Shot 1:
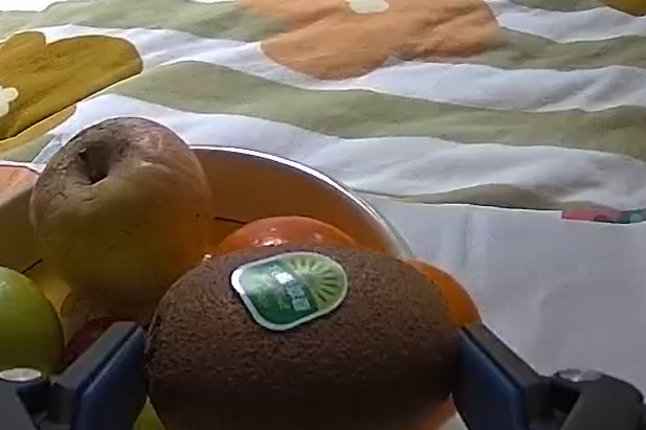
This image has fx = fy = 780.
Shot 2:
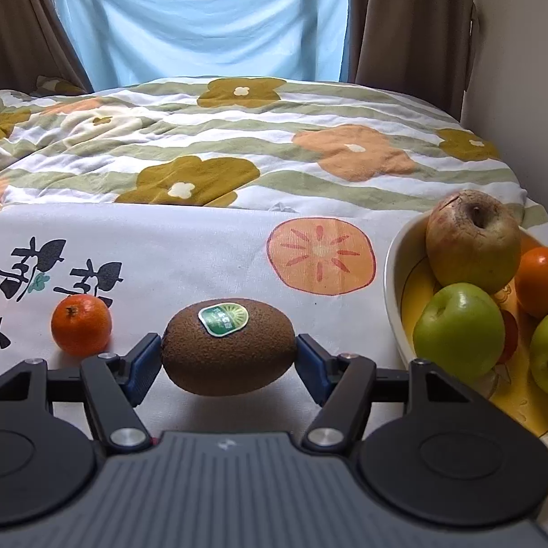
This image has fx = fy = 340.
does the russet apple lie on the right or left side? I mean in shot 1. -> left
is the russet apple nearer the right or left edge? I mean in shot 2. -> right
